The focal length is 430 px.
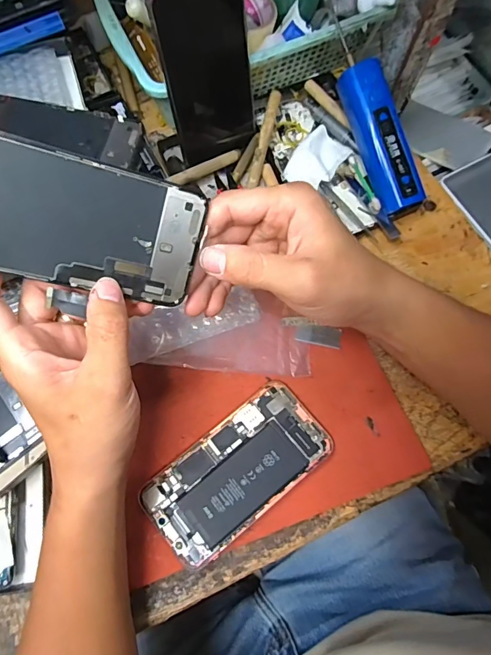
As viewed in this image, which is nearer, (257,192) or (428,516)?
(257,192)

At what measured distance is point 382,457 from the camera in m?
0.34

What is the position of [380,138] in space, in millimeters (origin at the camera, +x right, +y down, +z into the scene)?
(115, -163, 386)

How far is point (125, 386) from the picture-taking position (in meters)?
0.23

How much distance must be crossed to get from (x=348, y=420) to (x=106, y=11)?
42.2 centimetres

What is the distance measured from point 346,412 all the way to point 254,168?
238mm

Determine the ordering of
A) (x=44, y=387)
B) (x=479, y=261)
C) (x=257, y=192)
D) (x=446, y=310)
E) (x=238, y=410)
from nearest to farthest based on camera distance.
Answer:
(x=44, y=387) → (x=257, y=192) → (x=446, y=310) → (x=238, y=410) → (x=479, y=261)

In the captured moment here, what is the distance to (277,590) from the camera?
45.9 centimetres

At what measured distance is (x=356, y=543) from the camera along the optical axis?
459mm

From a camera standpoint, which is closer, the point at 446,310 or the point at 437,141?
the point at 446,310

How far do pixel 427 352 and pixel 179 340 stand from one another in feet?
0.61

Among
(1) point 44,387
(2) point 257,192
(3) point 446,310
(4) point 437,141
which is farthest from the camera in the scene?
(4) point 437,141

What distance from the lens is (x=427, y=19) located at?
13.21 inches

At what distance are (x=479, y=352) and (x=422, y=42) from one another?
0.25 meters

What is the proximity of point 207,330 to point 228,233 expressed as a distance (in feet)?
0.37

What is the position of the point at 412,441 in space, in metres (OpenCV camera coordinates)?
(0.131, 0.091, 0.349)

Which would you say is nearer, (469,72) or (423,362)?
(423,362)

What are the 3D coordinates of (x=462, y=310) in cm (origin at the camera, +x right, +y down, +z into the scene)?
(14.2, -1.1, 29.7)

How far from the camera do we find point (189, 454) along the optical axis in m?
0.33

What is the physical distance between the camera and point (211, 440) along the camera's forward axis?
0.34 metres

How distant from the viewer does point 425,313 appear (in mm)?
280

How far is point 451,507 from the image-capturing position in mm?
863

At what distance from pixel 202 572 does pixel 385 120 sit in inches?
15.67
